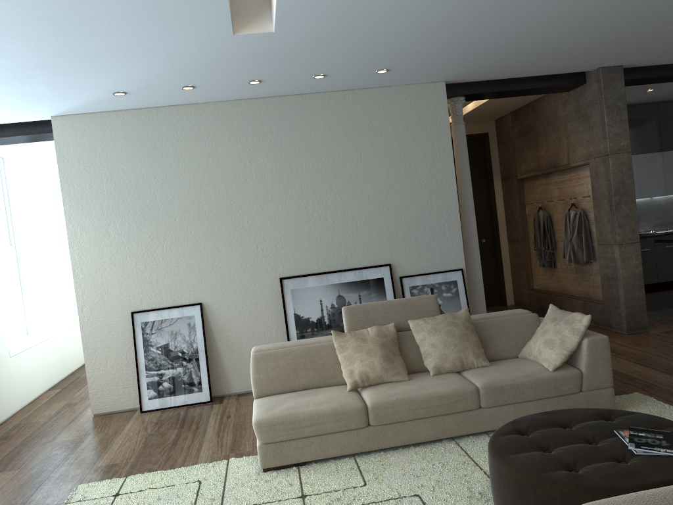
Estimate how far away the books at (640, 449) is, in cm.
282.2
